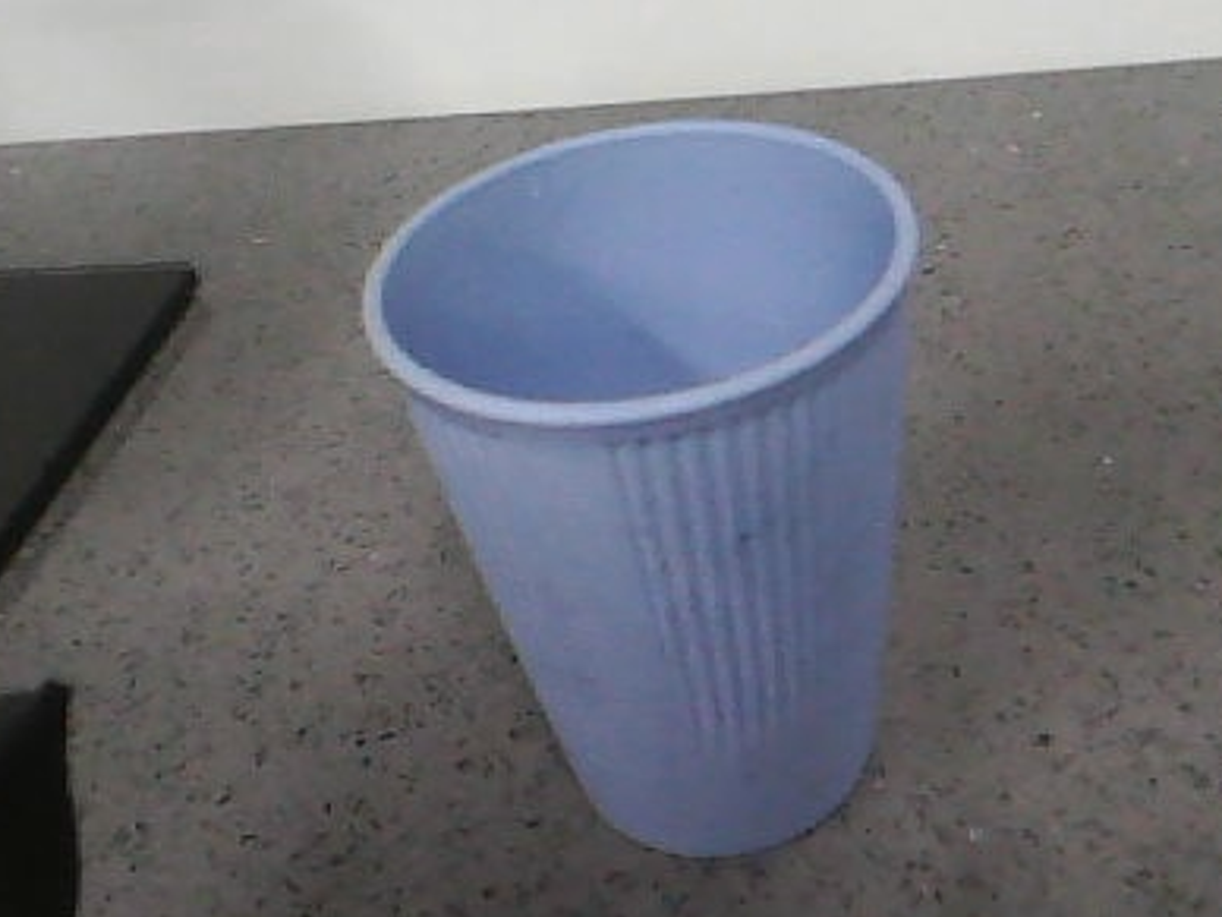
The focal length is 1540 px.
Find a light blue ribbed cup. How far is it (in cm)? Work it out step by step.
Pixel: (640, 329)
Edges: (577, 139), (868, 754)
Apparent size = √((868 − 577)² + (754 − 139)²) = 680 px
True size ≈ 11.7 cm
Distance = focal length × true size / apparent size = 1540 × 11.7 / 680 = 26.5 cm
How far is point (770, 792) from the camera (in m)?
0.253
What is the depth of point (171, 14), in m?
0.522
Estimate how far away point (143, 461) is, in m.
0.389
